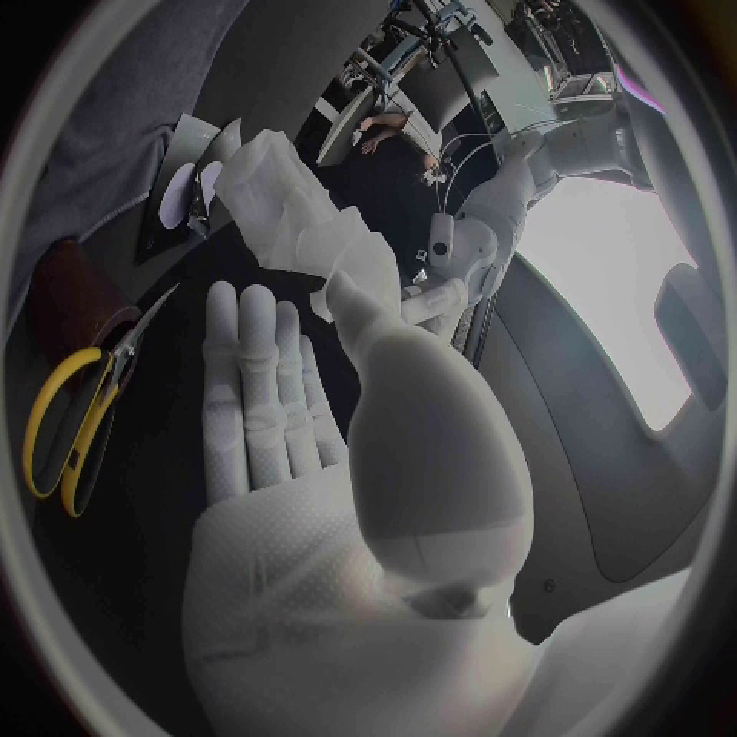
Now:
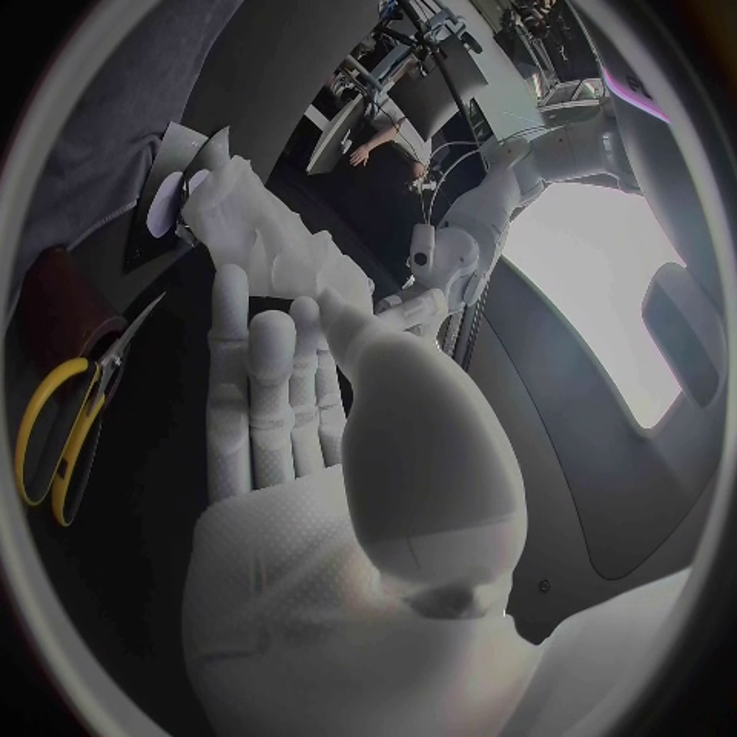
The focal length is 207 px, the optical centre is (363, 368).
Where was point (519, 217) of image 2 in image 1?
[532, 209]
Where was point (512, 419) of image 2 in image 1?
[521, 417]
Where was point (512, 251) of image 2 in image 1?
[524, 246]
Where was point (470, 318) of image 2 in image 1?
[481, 314]
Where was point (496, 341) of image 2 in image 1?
[507, 337]
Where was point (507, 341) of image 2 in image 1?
[518, 338]
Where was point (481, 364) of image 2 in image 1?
[492, 361]
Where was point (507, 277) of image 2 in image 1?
[518, 271]
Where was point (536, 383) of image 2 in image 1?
[547, 381]
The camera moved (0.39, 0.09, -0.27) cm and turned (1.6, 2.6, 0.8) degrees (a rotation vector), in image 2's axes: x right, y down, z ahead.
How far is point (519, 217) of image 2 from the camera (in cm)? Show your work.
In image 1: (532, 209)
Lens distortion: too large to triangulate
Depth ≈ 154.3 cm
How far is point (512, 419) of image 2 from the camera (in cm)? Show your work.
In image 1: (521, 417)
Lens distortion: too large to triangulate
Depth ≈ 124.6 cm
